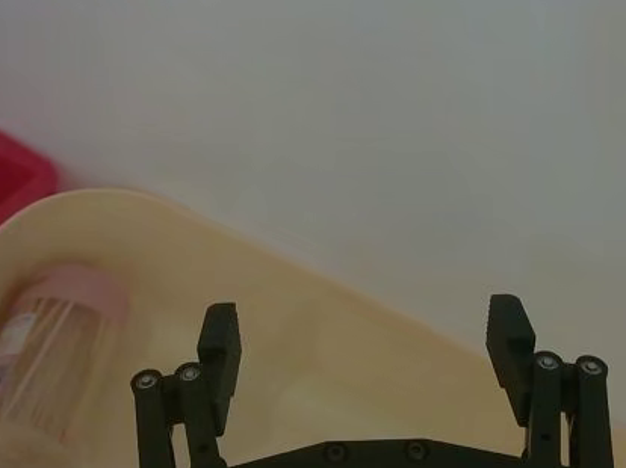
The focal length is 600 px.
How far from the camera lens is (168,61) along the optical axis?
0.262m

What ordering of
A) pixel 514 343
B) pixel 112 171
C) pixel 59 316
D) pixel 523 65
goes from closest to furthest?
pixel 514 343 → pixel 523 65 → pixel 59 316 → pixel 112 171

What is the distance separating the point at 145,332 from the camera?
297mm

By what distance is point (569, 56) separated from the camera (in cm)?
20.8

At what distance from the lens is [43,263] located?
27.2cm

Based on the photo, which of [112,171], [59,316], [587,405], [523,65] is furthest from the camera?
[112,171]

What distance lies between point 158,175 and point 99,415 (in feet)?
0.375

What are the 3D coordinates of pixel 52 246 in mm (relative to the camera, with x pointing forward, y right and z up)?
(271, -116, -5)

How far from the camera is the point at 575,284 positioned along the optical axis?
266 mm

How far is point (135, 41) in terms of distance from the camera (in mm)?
261

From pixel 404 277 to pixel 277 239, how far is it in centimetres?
6.5

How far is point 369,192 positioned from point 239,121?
68mm

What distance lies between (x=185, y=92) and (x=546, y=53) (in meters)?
0.156

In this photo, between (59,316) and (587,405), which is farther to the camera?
(59,316)

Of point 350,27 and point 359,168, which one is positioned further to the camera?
point 359,168

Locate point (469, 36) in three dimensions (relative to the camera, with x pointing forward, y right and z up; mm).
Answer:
(215, 59, 74)

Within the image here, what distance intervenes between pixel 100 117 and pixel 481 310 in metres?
0.208

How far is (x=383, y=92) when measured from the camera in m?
0.239

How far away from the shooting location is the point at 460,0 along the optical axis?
208 millimetres

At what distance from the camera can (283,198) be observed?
286mm

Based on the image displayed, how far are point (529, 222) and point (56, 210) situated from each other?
206mm

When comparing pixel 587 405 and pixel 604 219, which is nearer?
pixel 587 405

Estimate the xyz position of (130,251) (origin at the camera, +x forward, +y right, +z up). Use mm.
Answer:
(285, -85, -8)
